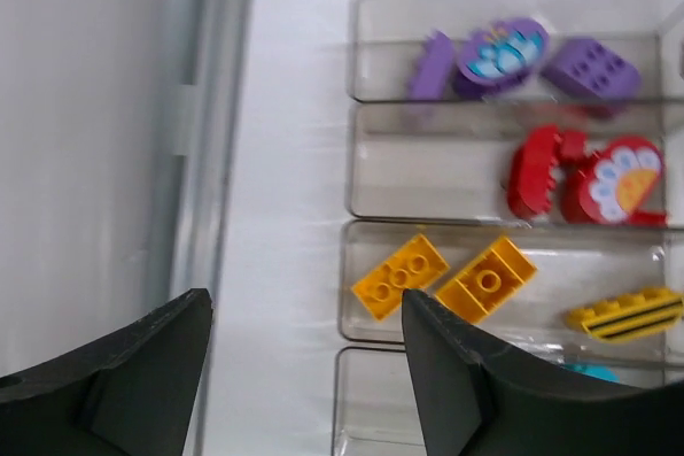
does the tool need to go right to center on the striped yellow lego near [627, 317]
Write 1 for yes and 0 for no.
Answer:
1
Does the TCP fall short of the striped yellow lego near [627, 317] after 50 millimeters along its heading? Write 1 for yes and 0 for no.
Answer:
1
